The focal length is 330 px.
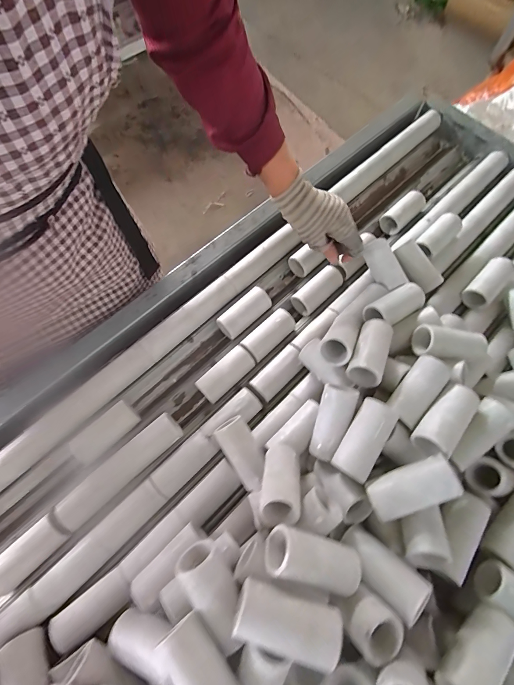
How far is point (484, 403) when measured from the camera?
37.5 cm

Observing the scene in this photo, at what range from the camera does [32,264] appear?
13.25 inches

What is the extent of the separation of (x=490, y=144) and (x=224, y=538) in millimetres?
782

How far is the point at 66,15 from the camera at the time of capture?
0.544 ft

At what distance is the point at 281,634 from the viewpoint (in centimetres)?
26.0

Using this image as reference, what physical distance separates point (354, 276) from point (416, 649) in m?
0.45

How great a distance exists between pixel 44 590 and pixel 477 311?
686 millimetres

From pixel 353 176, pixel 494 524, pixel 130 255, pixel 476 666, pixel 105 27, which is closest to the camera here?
pixel 105 27

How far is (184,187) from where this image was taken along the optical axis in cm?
142.7

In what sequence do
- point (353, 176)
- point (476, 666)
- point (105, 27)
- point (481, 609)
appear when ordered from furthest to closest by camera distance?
point (353, 176) → point (481, 609) → point (476, 666) → point (105, 27)

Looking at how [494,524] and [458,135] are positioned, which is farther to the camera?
[458,135]

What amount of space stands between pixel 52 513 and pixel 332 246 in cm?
49.7

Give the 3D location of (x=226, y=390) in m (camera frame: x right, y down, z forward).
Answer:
(-0.043, 0.068, 0.461)

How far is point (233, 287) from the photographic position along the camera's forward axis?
1.684 ft

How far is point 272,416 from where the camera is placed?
1.454 feet

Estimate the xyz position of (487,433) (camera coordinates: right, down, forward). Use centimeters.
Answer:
(25.4, 10.0, 36.2)

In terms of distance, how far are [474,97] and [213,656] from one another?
1.79 metres

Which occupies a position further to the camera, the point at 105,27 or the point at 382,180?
the point at 382,180

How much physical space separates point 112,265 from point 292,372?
28.6 cm

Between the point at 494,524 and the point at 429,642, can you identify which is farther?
the point at 494,524

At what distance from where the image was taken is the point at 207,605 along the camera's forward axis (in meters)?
0.29

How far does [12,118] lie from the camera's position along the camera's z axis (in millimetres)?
178

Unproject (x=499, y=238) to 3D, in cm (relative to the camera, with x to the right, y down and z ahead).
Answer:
(39.3, -16.9, 53.0)
